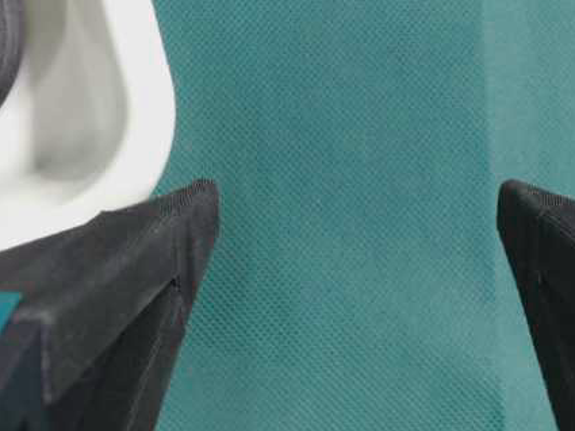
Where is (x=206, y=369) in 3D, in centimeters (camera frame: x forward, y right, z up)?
(21.8, -2.0, -3.8)

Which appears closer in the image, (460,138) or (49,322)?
(49,322)

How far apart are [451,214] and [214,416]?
0.257 ft

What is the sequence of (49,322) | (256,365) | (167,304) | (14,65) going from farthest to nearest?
1. (256,365)
2. (14,65)
3. (167,304)
4. (49,322)

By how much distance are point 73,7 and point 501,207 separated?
0.124 meters

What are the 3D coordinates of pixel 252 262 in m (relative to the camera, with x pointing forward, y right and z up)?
(0.220, -0.009, -0.012)

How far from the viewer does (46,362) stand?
100 mm

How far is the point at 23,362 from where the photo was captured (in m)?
0.094

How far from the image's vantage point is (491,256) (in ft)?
0.723

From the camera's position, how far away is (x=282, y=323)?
219 millimetres

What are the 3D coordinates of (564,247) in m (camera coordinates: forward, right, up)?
(0.120, 0.039, -0.005)

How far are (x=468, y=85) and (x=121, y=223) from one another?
0.395 feet

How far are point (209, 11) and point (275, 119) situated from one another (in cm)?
3.3

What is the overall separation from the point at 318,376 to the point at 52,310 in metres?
0.126

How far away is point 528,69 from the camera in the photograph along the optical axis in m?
0.223

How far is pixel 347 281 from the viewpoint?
8.65 inches

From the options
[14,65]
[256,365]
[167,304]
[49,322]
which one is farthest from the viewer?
[256,365]

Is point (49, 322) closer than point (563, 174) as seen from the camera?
Yes

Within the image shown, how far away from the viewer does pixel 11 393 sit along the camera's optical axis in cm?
9.4

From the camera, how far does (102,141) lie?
0.215 metres

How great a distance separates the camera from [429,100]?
22.3cm

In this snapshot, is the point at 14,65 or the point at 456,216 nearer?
the point at 14,65

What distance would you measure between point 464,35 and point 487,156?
0.033m
